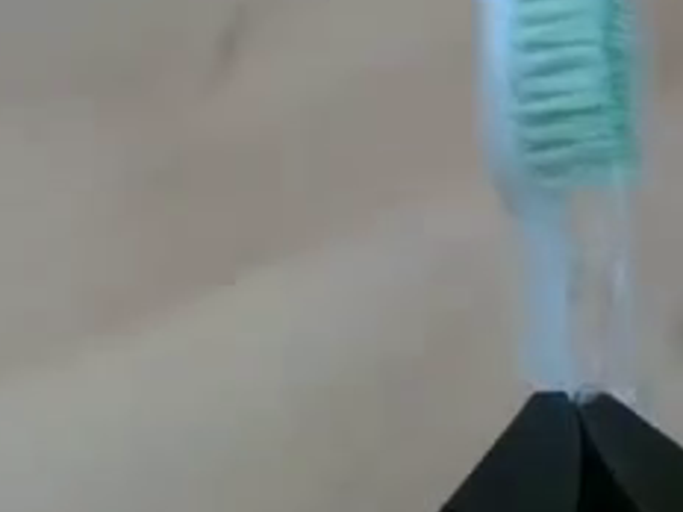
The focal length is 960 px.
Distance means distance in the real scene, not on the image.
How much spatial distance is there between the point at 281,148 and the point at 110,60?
3.3 centimetres

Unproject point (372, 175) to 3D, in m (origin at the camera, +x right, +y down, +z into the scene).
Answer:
(0.006, -0.014, 0.167)

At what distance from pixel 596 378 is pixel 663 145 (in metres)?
0.045

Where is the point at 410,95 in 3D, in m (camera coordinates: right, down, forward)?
(0.013, -0.029, 0.170)

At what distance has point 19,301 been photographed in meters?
0.163

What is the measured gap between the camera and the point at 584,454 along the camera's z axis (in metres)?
0.086

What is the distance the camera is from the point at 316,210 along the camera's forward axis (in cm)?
16.6

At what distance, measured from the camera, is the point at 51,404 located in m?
0.159

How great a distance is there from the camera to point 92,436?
6.21 inches

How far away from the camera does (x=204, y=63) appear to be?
17.2cm

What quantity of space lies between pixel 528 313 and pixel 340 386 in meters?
0.034

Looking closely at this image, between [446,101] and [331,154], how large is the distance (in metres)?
0.023

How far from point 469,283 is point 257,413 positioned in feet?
0.135

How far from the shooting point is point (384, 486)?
0.155 metres

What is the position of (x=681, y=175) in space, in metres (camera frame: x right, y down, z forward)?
(0.062, -0.015, 0.166)

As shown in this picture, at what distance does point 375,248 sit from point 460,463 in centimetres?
3.9

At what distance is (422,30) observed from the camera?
17.3 cm

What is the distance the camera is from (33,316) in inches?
6.39
